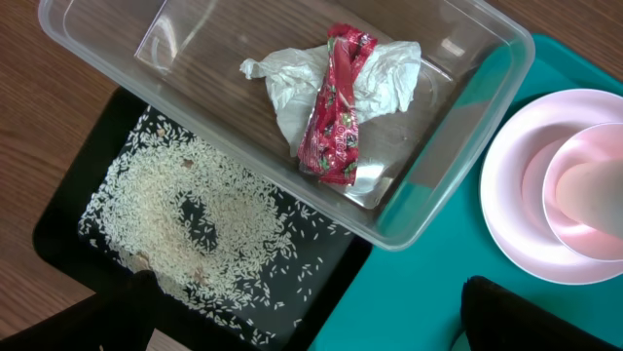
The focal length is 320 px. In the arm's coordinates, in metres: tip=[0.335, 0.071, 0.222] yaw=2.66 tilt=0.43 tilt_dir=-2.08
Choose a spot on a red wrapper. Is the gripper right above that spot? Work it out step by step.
Red wrapper: pixel (329, 144)
Going straight down, the gripper lands at: (308, 204)
Gap right in the image ≈ 0.017 m
Gap up in the image ≈ 0.056 m
Image right, in the arm's axes = (cos(yaw), sin(yaw)) = (cos(2.66), sin(2.66)) = (-0.886, 0.463)
Image up, in the arm's axes = (-sin(yaw), cos(yaw)) = (-0.463, -0.886)
Move = gap right · image right + gap up · image up = 0.017 · (-0.886, 0.463) + 0.056 · (-0.463, -0.886) = (-0.041, -0.042) m
Goal = tip + move = (0.335, 0.071) + (-0.041, -0.042) = (0.294, 0.029) m
Length of the move = √((-0.041)² + (-0.042)²) = 0.059 m
Lined up (within 0.02 m)? 0.059 ≥ 0.02, so no
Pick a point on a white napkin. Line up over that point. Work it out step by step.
White napkin: pixel (293, 68)
Going straight down, the gripper lands at: (308, 204)
Gap right in the image ≈ -0.014 m
Gap up in the image ≈ 0.118 m
Image right, in the arm's axes = (cos(yaw), sin(yaw)) = (cos(2.66), sin(2.66)) = (-0.886, 0.463)
Image up, in the arm's axes = (-sin(yaw), cos(yaw)) = (-0.463, -0.886)
Move = gap right · image right + gap up · image up = -0.014 · (-0.886, 0.463) + 0.118 · (-0.463, -0.886) = (-0.042, -0.111) m
Goal = tip + move = (0.335, 0.071) + (-0.042, -0.111) = (0.293, -0.040) m
Length of the move = √((-0.042)² + (-0.111)²) = 0.119 m
Already lined up (within 0.02 m)? 0.119 ≥ 0.02, so no
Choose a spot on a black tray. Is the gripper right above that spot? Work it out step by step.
Black tray: pixel (61, 249)
Going straight down, the gripper lands at: (308, 204)
Gap right in the image ≈ -0.246 m
Gap up in the image ≈ -0.047 m
Image right, in the arm's axes = (cos(yaw), sin(yaw)) = (cos(2.66), sin(2.66)) = (-0.886, 0.463)
Image up, in the arm's axes = (-sin(yaw), cos(yaw)) = (-0.463, -0.886)
Move = gap right · image right + gap up · image up = -0.246 · (-0.886, 0.463) + (-0.047) · (-0.463, -0.886) = (0.240, -0.072) m
Goal = tip + move = (0.335, 0.071) + (0.240, -0.072) = (0.575, -0.001) m
Length of the move = √(0.240² + (-0.072)²) = 0.251 m
Lined up (within 0.02 m)? 0.251 ≥ 0.02, so no
